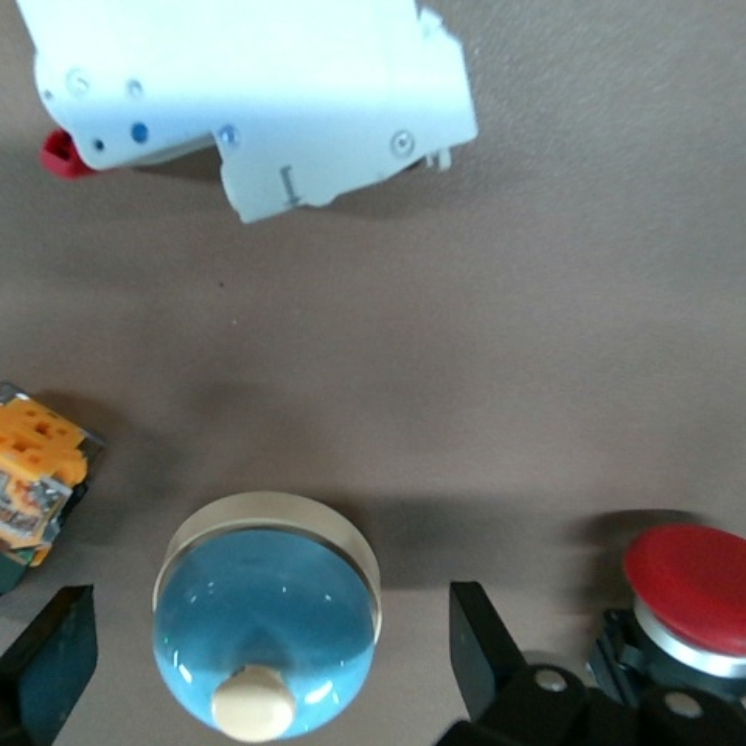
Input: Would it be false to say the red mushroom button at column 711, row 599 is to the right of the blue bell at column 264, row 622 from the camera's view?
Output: No.
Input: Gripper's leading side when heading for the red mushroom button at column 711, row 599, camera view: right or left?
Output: Right.
